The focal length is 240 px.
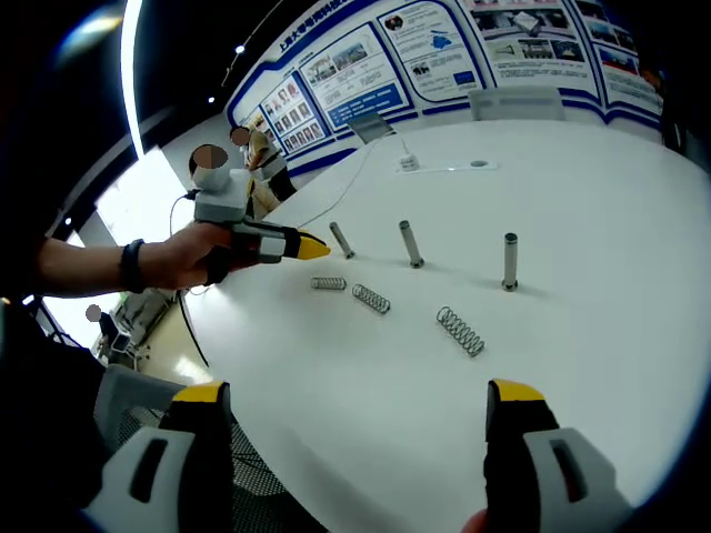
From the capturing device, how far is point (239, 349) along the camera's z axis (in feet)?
0.968

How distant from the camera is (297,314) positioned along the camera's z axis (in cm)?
29.9

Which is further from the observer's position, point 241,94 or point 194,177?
point 241,94

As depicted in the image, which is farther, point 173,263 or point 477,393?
point 173,263

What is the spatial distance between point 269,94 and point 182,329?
3522 mm

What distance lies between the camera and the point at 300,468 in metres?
0.143

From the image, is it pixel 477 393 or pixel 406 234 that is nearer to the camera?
pixel 477 393

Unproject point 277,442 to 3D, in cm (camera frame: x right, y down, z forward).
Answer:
(-7.8, 15.7, 16.8)

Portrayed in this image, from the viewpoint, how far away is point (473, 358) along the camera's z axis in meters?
0.163

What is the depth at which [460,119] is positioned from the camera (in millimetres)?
1645

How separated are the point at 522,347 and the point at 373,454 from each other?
14.2 cm

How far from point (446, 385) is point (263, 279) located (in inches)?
14.66

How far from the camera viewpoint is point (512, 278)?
18.2 centimetres

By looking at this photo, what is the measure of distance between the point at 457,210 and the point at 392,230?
0.346ft

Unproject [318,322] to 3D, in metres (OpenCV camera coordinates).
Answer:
(-0.049, 0.056, 0.271)

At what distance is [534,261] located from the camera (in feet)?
0.648

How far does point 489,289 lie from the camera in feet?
0.668

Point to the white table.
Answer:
(578,167)
